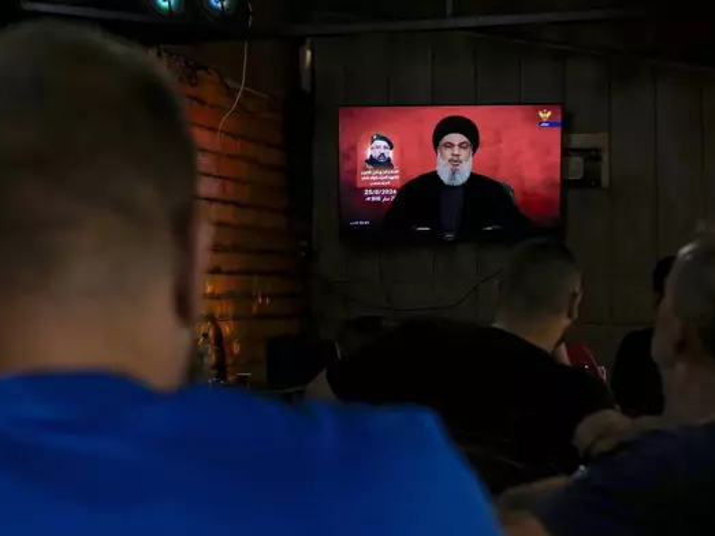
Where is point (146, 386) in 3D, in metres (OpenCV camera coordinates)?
(-0.12, 0.07, 0.64)

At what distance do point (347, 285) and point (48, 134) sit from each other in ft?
15.4

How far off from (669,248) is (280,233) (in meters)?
1.86

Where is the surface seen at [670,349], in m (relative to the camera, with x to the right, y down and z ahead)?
(0.44, 0.12, 1.52)

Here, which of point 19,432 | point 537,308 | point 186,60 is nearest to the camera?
point 19,432

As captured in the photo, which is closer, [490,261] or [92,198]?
[92,198]

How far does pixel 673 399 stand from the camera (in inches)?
59.3

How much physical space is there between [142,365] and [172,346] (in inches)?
1.2

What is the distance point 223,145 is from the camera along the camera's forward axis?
4503 mm

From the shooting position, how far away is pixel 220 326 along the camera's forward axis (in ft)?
14.5

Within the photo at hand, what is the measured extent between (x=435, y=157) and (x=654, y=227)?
1.12 meters

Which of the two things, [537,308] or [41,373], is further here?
[537,308]

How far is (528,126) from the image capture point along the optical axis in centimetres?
494

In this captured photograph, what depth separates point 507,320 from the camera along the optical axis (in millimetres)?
2463

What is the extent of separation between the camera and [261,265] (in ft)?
16.1

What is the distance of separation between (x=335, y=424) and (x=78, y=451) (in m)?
0.15

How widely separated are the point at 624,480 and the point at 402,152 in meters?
3.77

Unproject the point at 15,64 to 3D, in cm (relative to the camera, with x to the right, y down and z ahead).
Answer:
(-20, -12, 63)

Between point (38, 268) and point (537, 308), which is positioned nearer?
point (38, 268)

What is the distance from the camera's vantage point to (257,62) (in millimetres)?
4975

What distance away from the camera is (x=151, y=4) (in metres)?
3.22

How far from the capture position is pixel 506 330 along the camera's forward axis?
2463mm

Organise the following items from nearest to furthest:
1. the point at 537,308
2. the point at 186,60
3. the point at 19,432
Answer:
the point at 19,432, the point at 537,308, the point at 186,60
